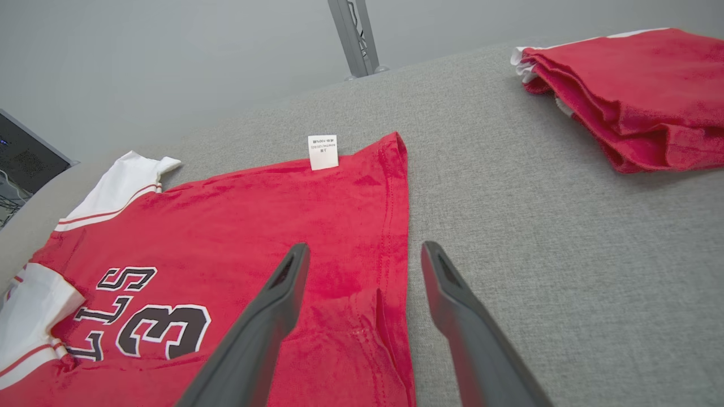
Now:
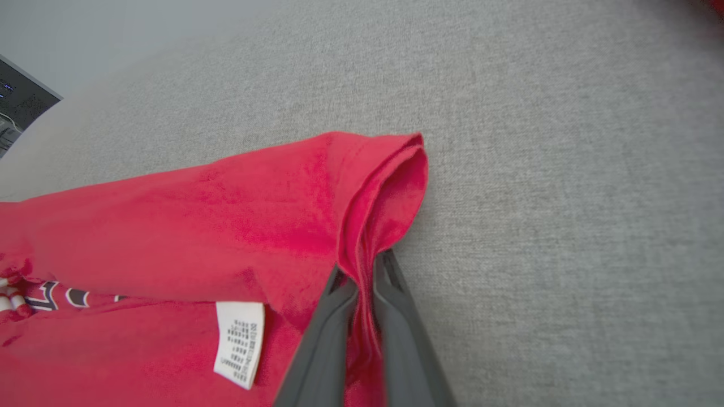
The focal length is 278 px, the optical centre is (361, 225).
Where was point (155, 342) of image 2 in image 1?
hidden
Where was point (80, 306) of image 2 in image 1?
[131, 355]
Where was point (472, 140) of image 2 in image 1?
[440, 223]
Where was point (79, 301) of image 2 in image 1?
[130, 349]
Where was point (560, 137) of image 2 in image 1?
[495, 221]
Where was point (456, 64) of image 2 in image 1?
[427, 168]
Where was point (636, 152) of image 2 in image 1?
[541, 232]
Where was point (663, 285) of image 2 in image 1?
[560, 315]
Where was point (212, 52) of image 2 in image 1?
[238, 141]
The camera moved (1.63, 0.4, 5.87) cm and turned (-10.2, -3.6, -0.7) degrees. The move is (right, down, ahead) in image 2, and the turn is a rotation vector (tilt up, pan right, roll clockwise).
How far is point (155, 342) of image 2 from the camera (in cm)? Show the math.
Same point in image 1: hidden, so can't triangulate
Depth ≈ 13.0 cm
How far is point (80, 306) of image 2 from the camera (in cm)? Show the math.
Same point in image 1: (131, 355)
Lens distortion: too large to triangulate
Depth ≈ 16.1 cm
